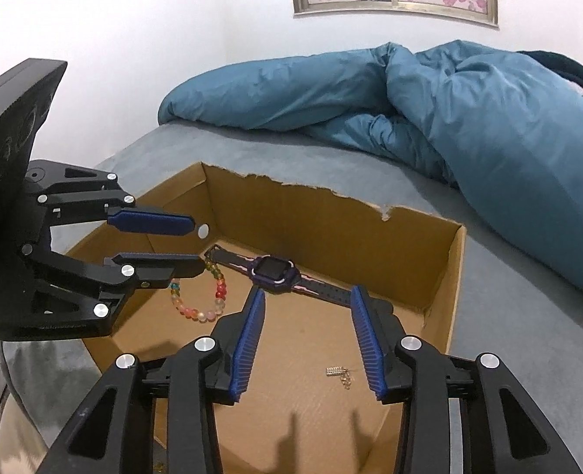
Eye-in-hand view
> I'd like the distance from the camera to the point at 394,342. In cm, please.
roughly 8.0 cm
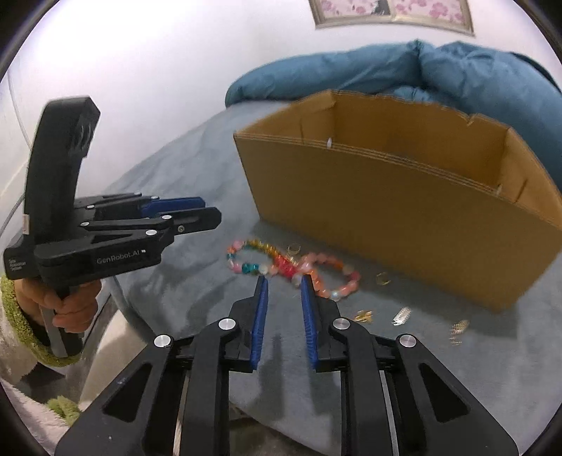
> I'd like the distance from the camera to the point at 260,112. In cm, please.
roughly 65.5 cm
